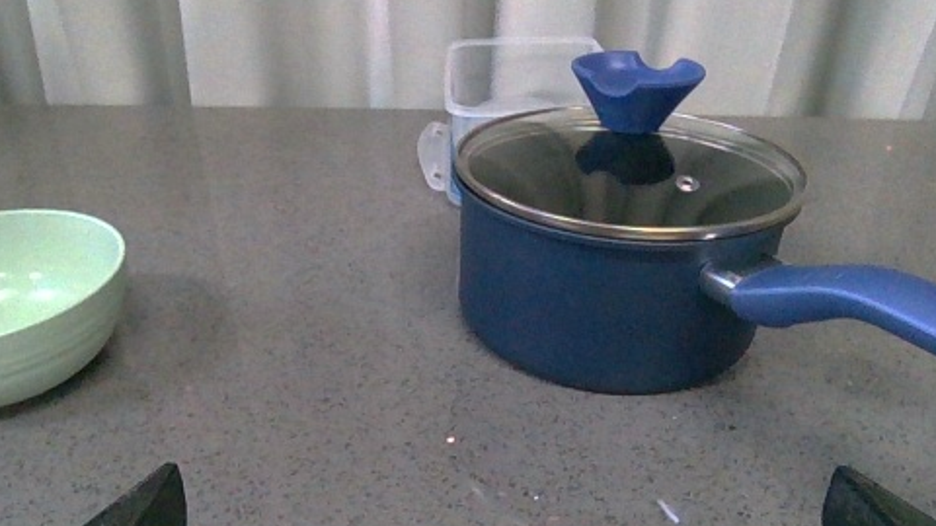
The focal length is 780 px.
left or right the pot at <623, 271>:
right
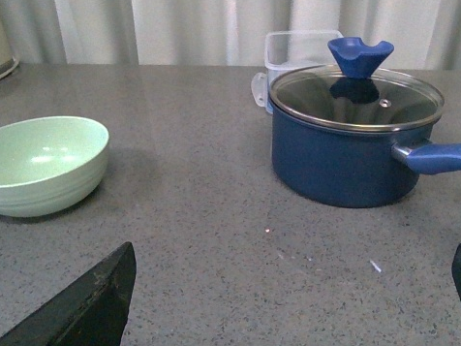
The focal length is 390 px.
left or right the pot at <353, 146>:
right
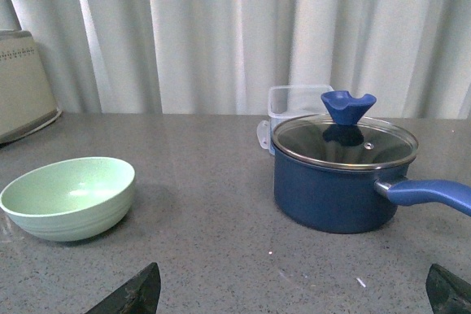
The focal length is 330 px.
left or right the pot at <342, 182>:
right
